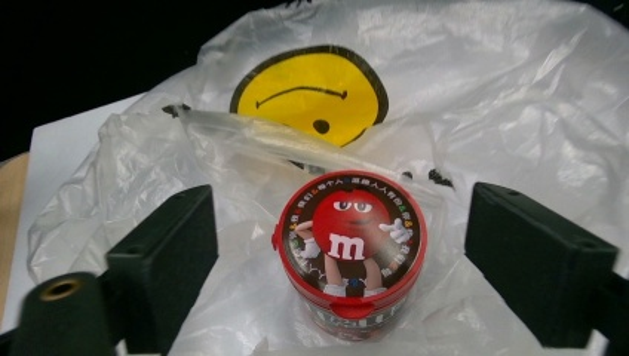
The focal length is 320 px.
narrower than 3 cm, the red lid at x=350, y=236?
No

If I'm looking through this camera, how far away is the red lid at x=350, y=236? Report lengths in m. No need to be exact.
0.13 m

